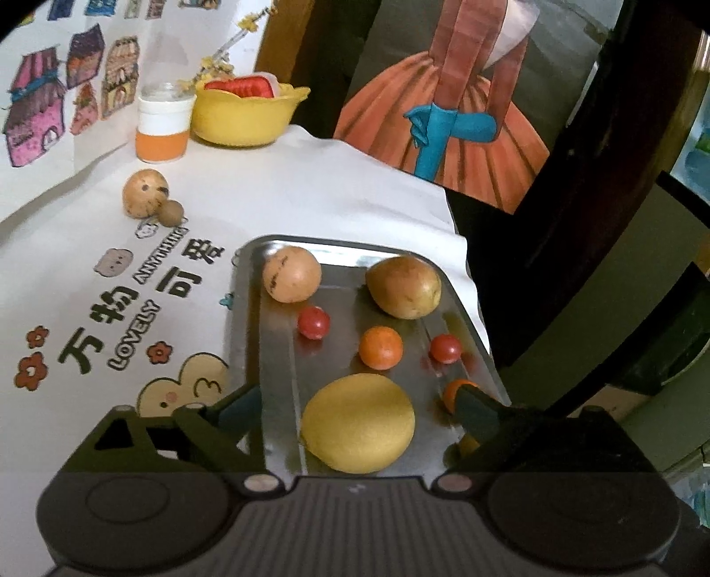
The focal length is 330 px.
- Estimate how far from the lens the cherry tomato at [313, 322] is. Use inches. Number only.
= 9.4
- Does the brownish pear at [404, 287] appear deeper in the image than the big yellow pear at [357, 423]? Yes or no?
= yes
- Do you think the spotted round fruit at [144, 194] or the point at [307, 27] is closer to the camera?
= spotted round fruit at [144, 194]
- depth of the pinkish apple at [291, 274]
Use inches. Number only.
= 9.7
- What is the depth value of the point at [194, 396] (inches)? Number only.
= 7.3
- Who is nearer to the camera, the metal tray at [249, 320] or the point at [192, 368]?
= point at [192, 368]
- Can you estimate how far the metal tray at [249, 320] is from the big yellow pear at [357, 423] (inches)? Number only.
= 4.6
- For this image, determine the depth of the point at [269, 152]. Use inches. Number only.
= 19.0
